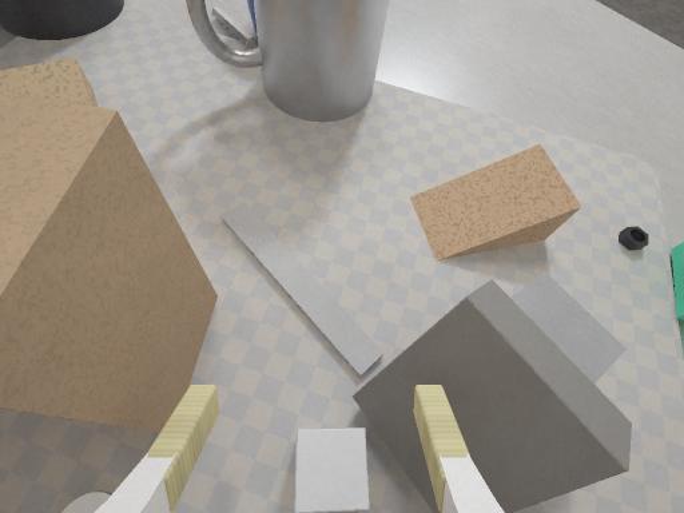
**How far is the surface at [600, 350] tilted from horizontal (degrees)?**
0

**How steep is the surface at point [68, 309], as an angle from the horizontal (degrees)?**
90

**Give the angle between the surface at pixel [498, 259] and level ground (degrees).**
0

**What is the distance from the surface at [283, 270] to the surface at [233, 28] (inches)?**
8.2

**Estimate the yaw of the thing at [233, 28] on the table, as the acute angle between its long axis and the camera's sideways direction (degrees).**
49

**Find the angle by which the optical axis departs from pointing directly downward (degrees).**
29

